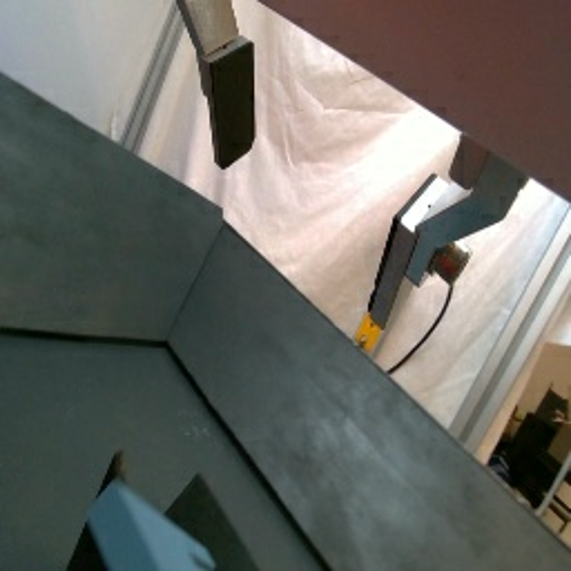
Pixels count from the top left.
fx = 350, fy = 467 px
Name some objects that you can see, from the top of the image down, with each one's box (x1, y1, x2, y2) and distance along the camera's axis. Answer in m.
1. white fabric curtain: [143, 0, 567, 426]; 0.704 m
2. yellow plastic part: [355, 312, 381, 352]; 0.565 m

